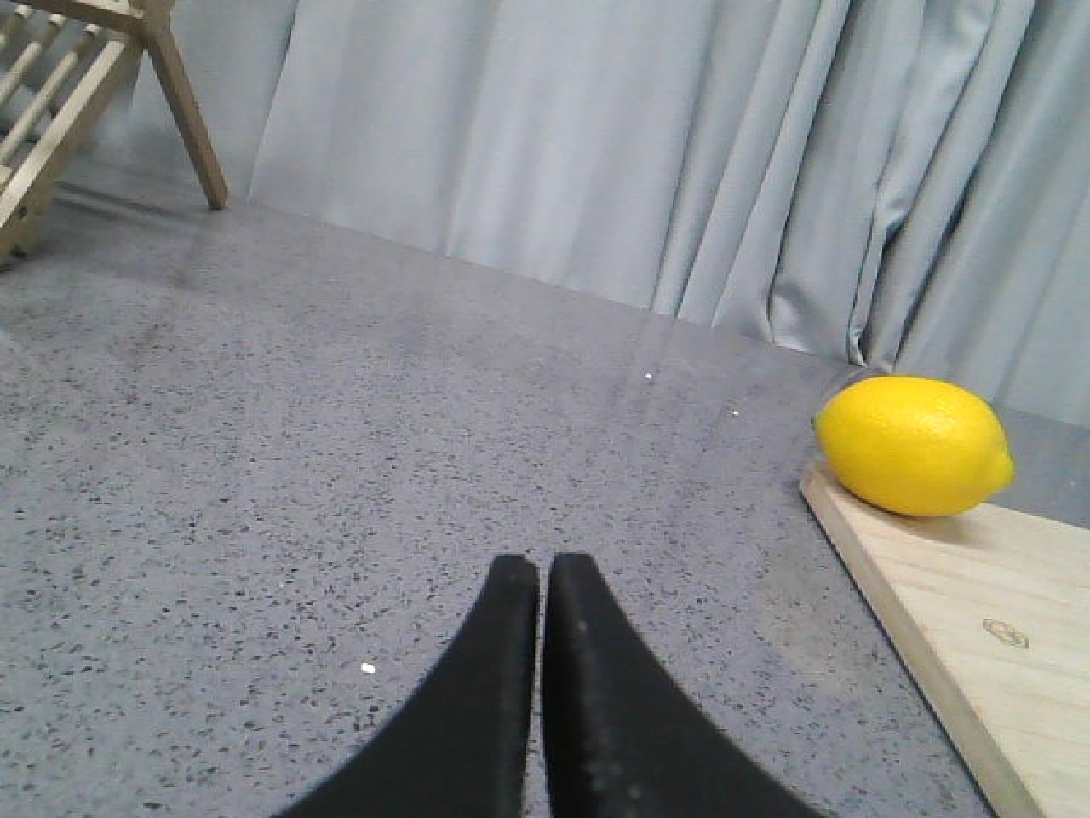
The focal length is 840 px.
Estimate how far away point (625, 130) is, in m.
0.72
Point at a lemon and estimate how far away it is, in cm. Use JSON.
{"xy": [915, 443], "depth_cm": 38.2}
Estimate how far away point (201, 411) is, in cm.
36.5
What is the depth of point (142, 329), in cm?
43.1
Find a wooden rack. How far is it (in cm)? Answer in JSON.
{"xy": [77, 77], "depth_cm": 52.3}
